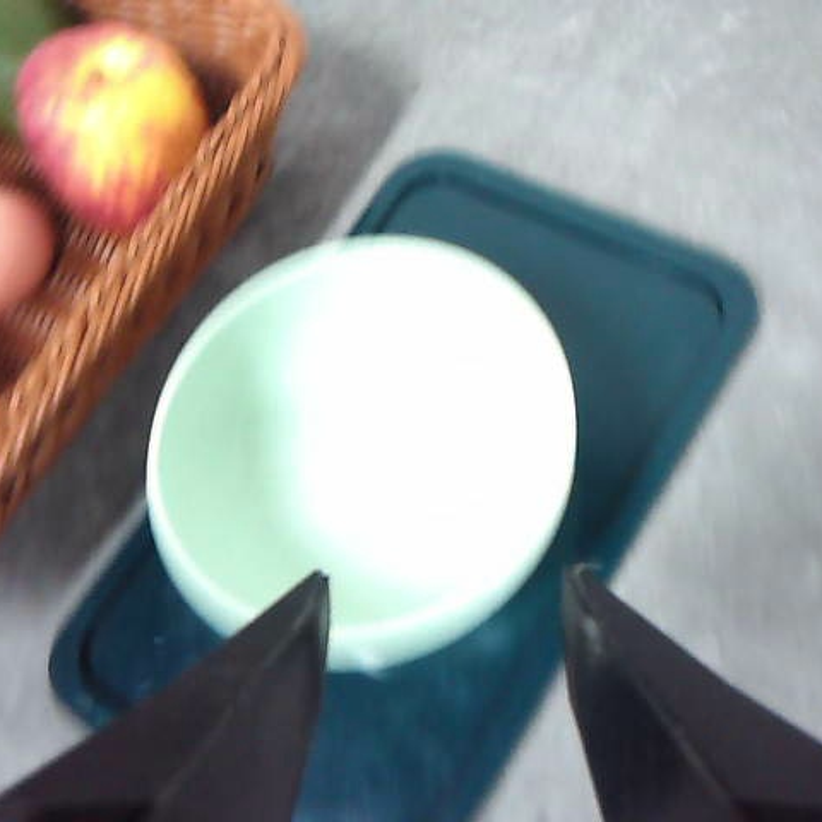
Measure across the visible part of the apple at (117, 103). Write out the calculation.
Actual size ≈ 7.1 cm
Opposite edges: (44, 177), (174, 48)
Size in pixels = sqrt((174 - 44)^2 + (177 - 48)^2) = 183 px
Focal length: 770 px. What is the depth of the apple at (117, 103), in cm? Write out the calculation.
Depth = focal length * actual size / size in pixels = 770 * 7.1 / 183 = 29.9 cm
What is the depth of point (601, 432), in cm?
28.0
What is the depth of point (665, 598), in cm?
26.1
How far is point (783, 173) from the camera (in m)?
0.30
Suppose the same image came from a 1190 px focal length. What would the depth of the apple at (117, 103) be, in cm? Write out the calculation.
Depth = focal length * actual size / size in pixels = 1190 * 7.1 / 183 = 46.2 cm
